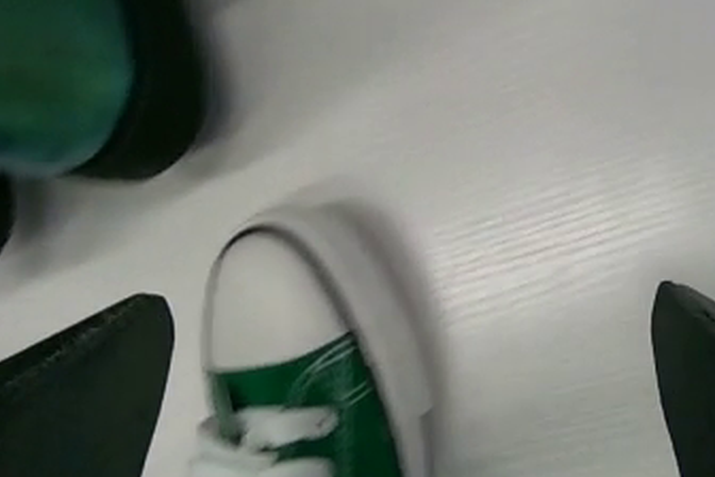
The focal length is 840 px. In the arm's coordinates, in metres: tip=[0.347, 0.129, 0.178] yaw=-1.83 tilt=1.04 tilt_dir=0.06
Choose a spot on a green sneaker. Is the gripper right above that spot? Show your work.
Green sneaker: at (313, 461)
Where the gripper would land: (639, 289)
Gap right in the picture ~ -0.099 m
Gap up in the picture ~ -0.056 m
Picture right, in the arm's axes = (cos(yaw), sin(yaw)) = (cos(-1.83), sin(-1.83)) = (-0.256, -0.967)
Picture up, in the arm's axes = (-sin(yaw), cos(yaw)) = (0.967, -0.256)
Move = gap right * picture right + gap up * picture up = -0.099 * (-0.256, -0.967) + (-0.056) * (0.967, -0.256) = (-0.029, 0.110) m
Target = tip + move = (0.347, 0.129) + (-0.029, 0.110) = (0.318, 0.239) m
Length of the move = sqrt((-0.029)**2 + 0.110**2) = 0.114 m
Lined up (within 0.02 m)? 0.114 >= 0.02, so no
